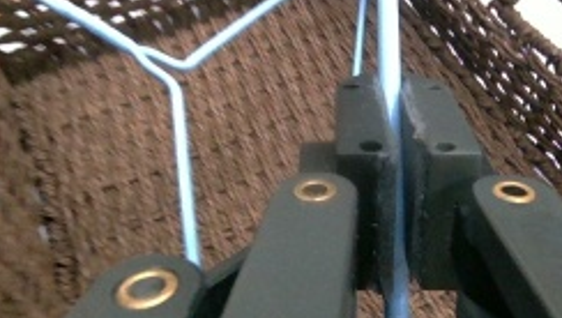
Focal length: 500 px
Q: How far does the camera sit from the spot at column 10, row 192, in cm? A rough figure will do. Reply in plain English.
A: The camera sees the spot at column 10, row 192 at a depth of 22 centimeters.
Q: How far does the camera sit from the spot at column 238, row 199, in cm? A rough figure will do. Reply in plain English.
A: The camera sees the spot at column 238, row 199 at a depth of 26 centimeters.
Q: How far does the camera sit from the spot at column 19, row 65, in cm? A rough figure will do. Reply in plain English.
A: The camera sees the spot at column 19, row 65 at a depth of 31 centimeters.
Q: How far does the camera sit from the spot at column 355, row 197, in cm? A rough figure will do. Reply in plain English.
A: The camera sees the spot at column 355, row 197 at a depth of 8 centimeters.
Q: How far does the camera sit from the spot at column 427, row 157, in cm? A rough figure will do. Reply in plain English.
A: The camera sees the spot at column 427, row 157 at a depth of 8 centimeters.
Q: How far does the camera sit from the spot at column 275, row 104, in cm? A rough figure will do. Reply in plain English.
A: The camera sees the spot at column 275, row 104 at a depth of 29 centimeters.
